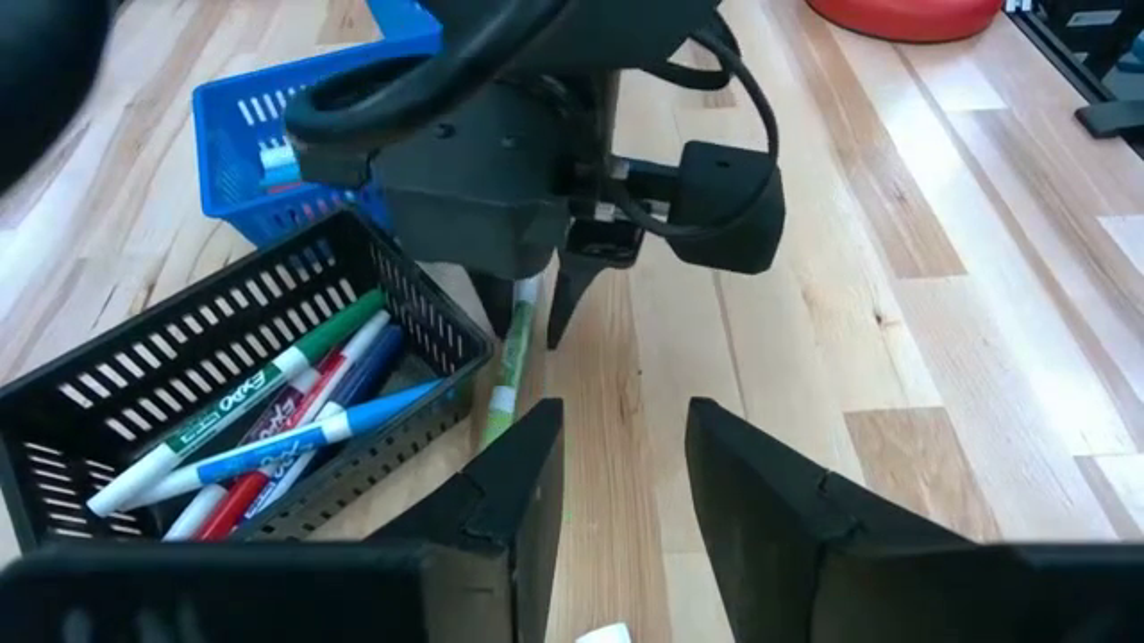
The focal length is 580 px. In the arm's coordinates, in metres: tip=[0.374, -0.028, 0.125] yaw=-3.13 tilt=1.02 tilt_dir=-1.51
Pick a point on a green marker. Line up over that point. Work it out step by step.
Green marker: pixel (208, 422)
Spot straight below the gripper: (632, 602)
Gap right in the picture ≈ -0.169 m
Gap up in the picture ≈ 0.062 m
Picture right, in the arm's axes = (cos(yaw), sin(yaw)) = (cos(-3.13), sin(-3.13)) = (-1.000, -0.012)
Picture up, in the arm's axes = (-sin(yaw), cos(yaw)) = (0.012, -1.000)
Move = gap right * picture right + gap up * picture up = -0.169 * (-1.000, -0.012) + 0.062 * (0.012, -1.000) = (0.170, -0.060) m
Target = tip + move = (0.374, -0.028) + (0.170, -0.060) = (0.544, -0.088) m
Distance to move = sqrt(0.170^2 + (-0.060)^2) = 0.180 m
Lined up before moving (within 0.02 m)? 0.180 >= 0.02, so no
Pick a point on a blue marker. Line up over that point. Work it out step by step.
Blue marker: pixel (347, 425)
Spot straight below the gripper: (632, 602)
Gap right in the picture ≈ -0.111 m
Gap up in the picture ≈ 0.060 m
Picture right, in the arm's axes = (cos(yaw), sin(yaw)) = (cos(-3.13), sin(-3.13)) = (-1.000, -0.012)
Picture up, in the arm's axes = (-sin(yaw), cos(yaw)) = (0.012, -1.000)
Move = gap right * picture right + gap up * picture up = -0.111 * (-1.000, -0.012) + 0.060 * (0.012, -1.000) = (0.112, -0.059) m
Target = tip + move = (0.374, -0.028) + (0.112, -0.059) = (0.486, -0.087) m
Distance to move = sqrt(0.112^2 + (-0.059)^2) = 0.127 m
Lined up before moving (within 0.02 m)? 0.127 >= 0.02, so no
